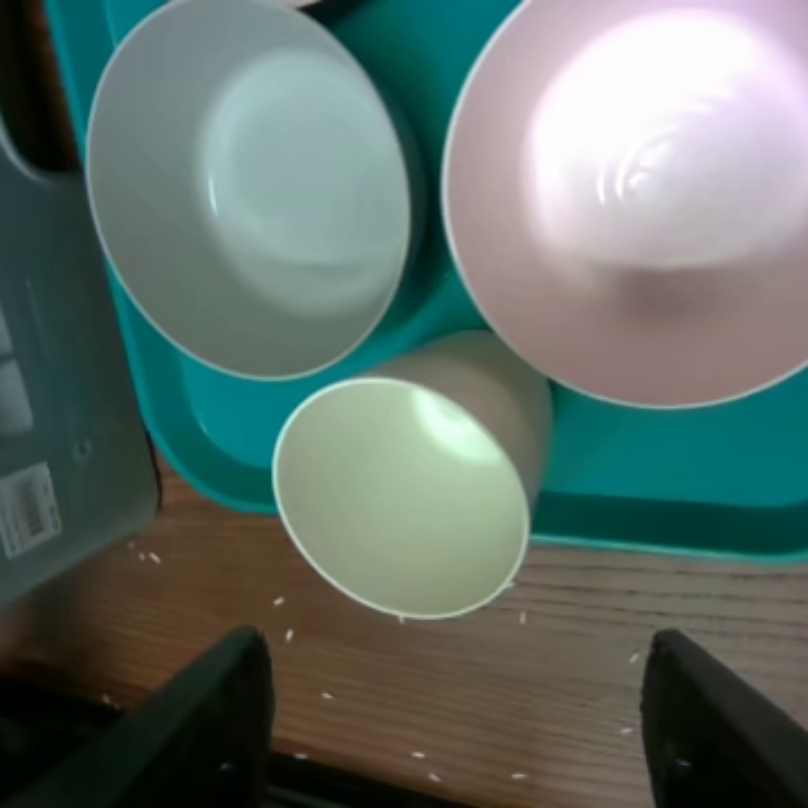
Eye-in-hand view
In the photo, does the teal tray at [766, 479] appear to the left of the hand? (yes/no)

No.

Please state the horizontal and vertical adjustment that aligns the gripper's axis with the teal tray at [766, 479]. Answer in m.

0.107 metres to the right, 0.058 metres down.

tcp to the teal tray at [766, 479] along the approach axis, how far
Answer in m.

0.147 metres.

